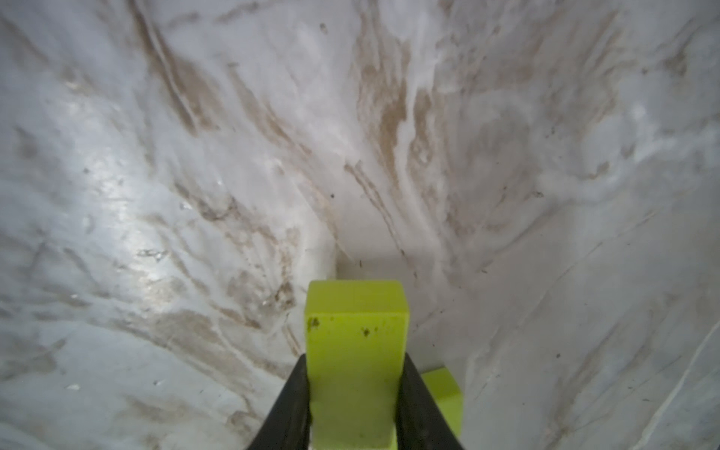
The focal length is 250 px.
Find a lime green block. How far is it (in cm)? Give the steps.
Position in the image: (356, 313)
Edge pixels: (307, 365), (402, 365)
Size in the image = 402 − 307 = 95 px
True size ≈ 2.9 cm
Distance = focal length × true size / size in the image = 250 × 2.9 / 95 = 7.6 cm
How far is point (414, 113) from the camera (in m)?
0.086
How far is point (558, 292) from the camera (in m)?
0.127
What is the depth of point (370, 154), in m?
0.087
